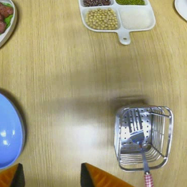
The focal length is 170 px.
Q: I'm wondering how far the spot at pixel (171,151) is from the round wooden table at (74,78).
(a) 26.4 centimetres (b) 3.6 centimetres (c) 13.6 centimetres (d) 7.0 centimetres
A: (a) 26.4 centimetres
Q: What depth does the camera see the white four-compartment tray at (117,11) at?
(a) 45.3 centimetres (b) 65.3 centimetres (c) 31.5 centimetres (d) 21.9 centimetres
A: (c) 31.5 centimetres
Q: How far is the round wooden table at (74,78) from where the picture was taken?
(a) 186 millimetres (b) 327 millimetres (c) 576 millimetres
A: (b) 327 millimetres
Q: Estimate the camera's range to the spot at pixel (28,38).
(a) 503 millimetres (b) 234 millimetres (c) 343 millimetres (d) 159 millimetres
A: (c) 343 millimetres
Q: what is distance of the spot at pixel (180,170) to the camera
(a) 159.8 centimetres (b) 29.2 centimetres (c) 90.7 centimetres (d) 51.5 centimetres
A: (b) 29.2 centimetres
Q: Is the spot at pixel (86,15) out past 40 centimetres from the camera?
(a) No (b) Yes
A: (a) No
